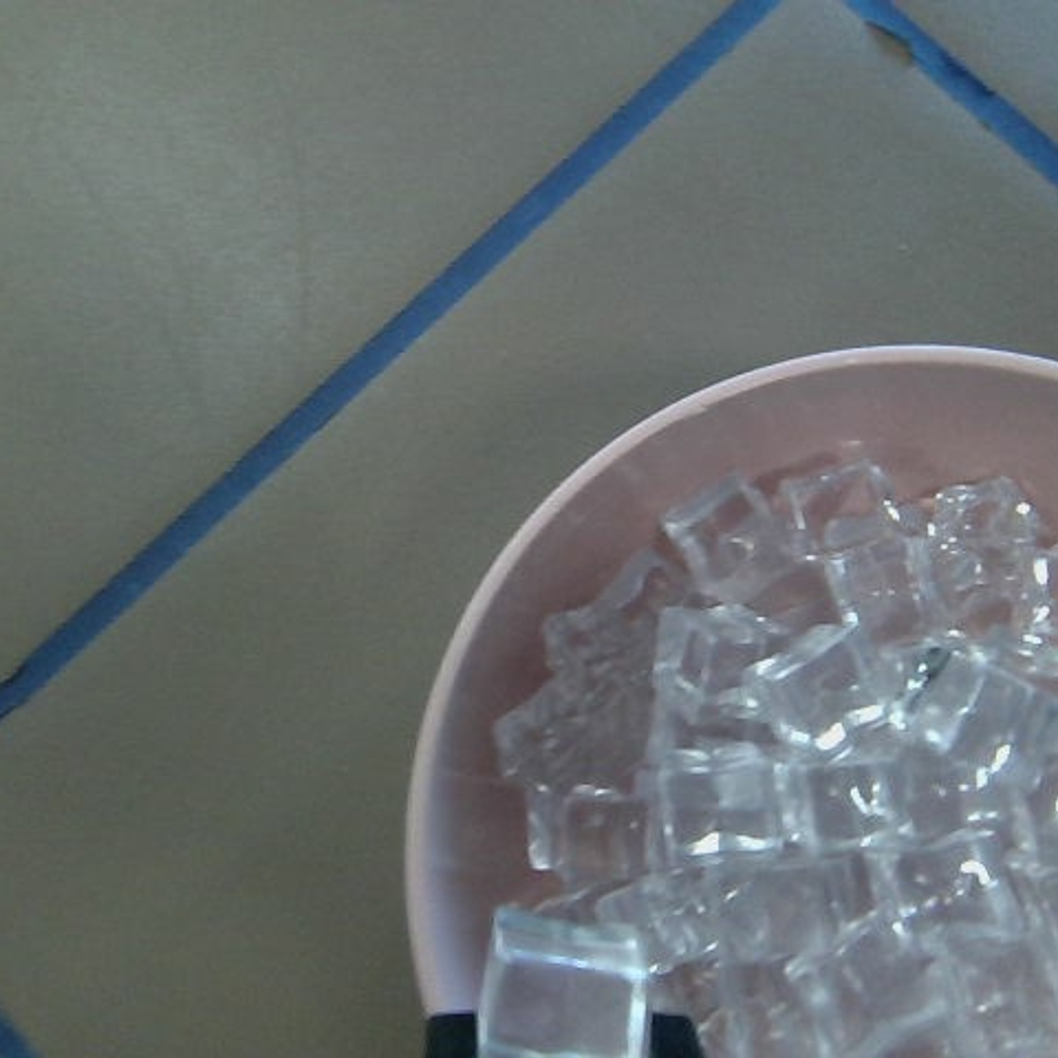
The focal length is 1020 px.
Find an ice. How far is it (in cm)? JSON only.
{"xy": [563, 986], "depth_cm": 15.4}
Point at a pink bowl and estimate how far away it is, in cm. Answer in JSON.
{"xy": [944, 413], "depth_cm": 22.0}
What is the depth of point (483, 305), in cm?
31.4
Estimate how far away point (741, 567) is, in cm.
24.8
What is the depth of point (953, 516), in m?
0.24
